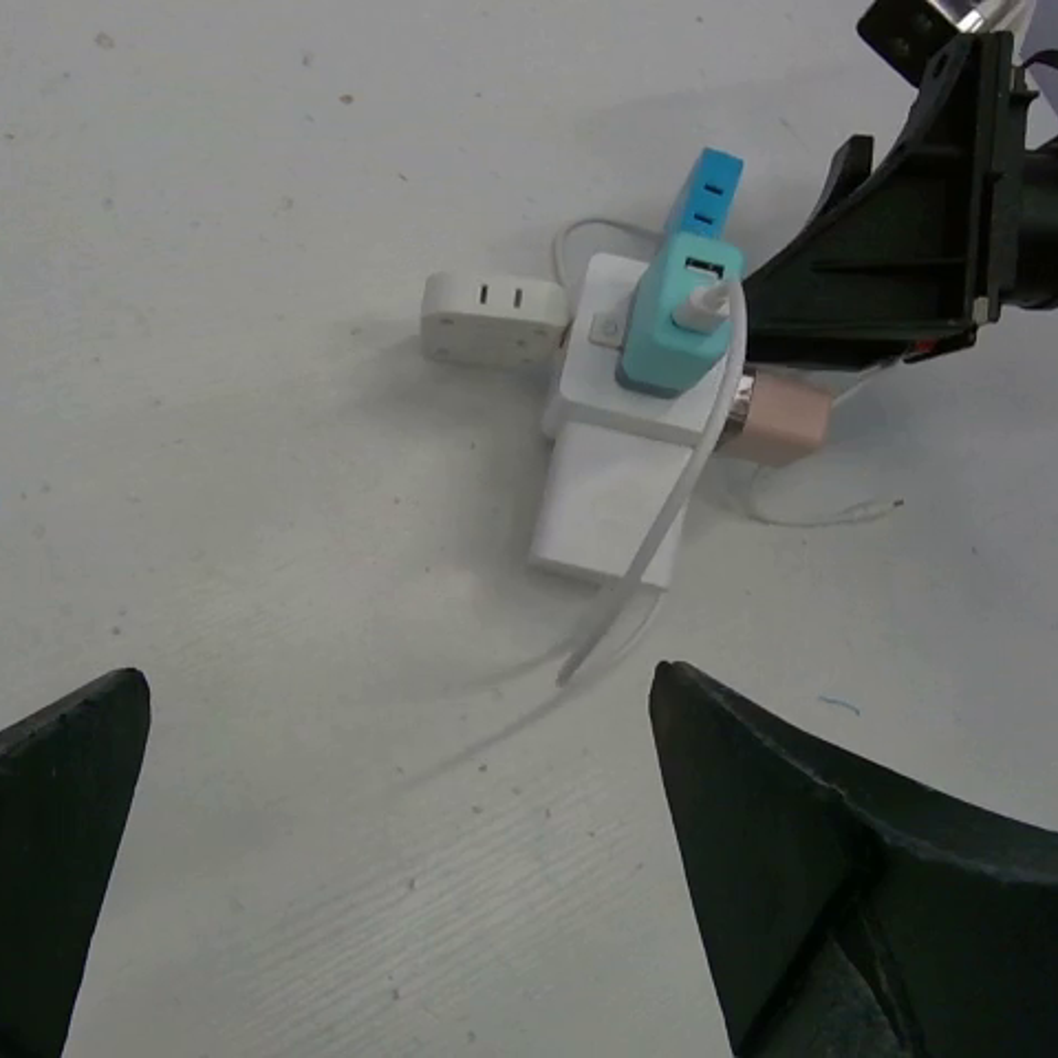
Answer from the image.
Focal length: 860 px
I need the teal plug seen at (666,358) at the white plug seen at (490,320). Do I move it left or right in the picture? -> left
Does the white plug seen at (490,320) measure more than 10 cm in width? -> No
